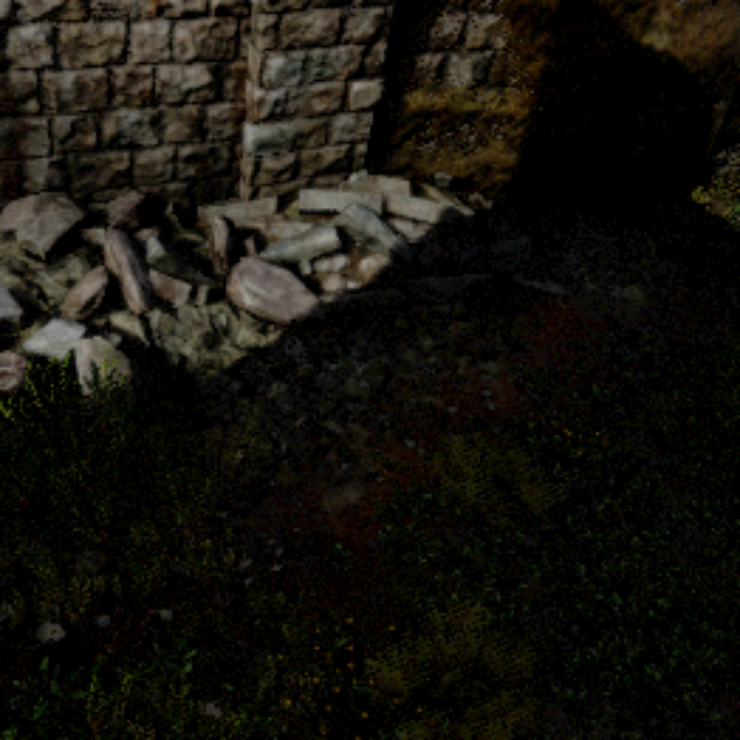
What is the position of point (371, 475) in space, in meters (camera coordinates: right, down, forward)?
(0.01, 0.78, 6.97)

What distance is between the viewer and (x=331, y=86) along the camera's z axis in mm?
8547

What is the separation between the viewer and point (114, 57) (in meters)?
7.75

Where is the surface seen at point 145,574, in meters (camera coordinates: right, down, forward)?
(-1.48, 1.32, 6.05)

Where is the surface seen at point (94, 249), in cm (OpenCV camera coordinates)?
(-249, -112, 812)

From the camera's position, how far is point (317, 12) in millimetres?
7938

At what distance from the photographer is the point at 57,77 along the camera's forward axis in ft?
25.2

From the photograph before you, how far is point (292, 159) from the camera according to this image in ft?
29.4

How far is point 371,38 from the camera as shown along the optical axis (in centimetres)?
833

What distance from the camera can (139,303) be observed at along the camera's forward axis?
771 cm

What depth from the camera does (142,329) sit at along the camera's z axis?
25.2ft

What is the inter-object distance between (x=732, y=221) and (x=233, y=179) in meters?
6.27

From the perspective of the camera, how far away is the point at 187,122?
27.8 ft
